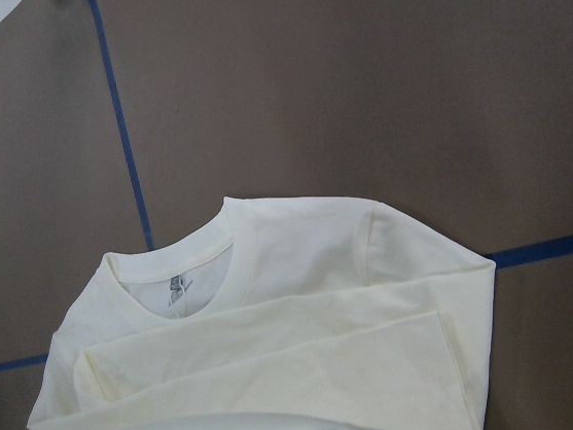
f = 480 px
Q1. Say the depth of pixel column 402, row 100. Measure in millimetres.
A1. 309 millimetres.

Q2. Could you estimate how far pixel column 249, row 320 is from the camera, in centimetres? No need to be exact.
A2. 39 centimetres.

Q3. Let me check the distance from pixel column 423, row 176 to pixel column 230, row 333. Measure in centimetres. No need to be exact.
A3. 20 centimetres.

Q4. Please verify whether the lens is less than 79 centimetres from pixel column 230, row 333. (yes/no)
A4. Yes.

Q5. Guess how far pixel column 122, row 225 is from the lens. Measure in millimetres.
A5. 471 millimetres.

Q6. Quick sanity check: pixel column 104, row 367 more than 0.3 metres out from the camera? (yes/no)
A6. Yes.

